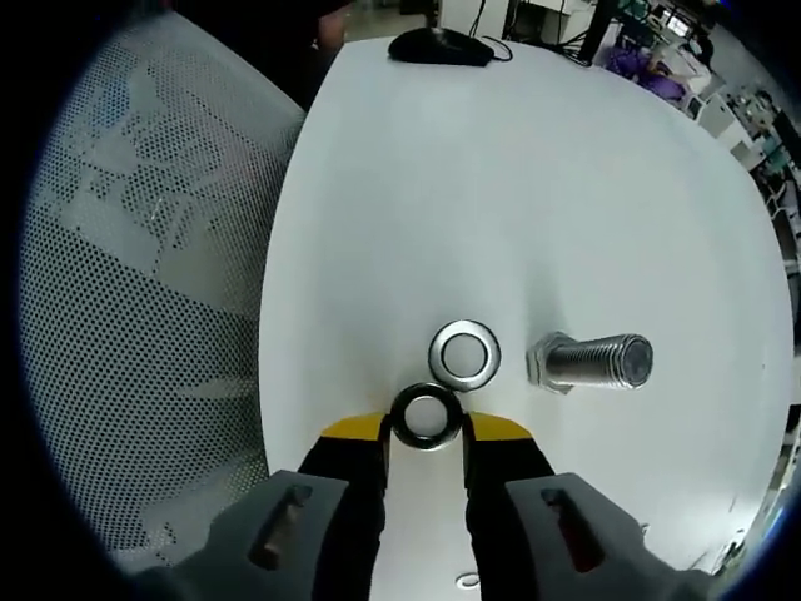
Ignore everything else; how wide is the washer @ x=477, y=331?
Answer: 3.7 cm wide.
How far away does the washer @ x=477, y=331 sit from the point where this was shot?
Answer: Roughly 13.4 cm.
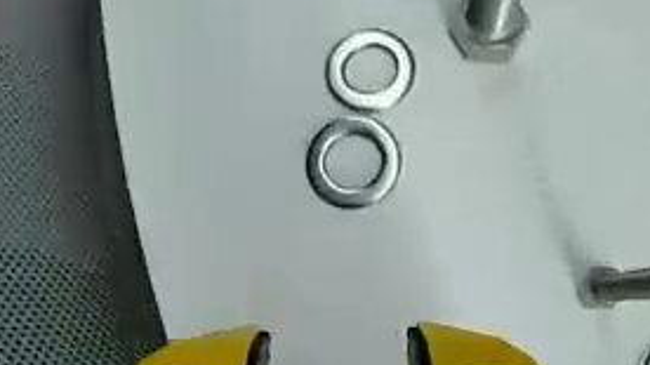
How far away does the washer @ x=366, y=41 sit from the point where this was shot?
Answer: Roughly 20.8 cm.
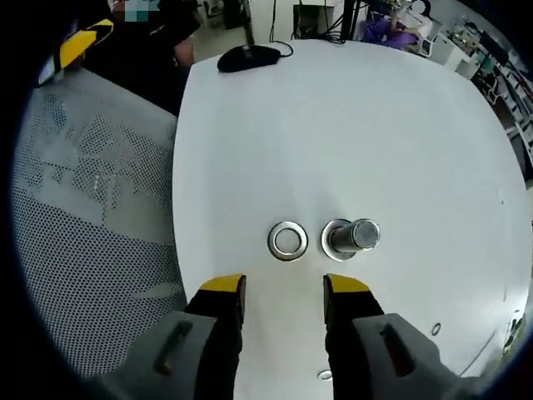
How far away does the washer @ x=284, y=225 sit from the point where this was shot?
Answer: Roughly 16.2 cm.
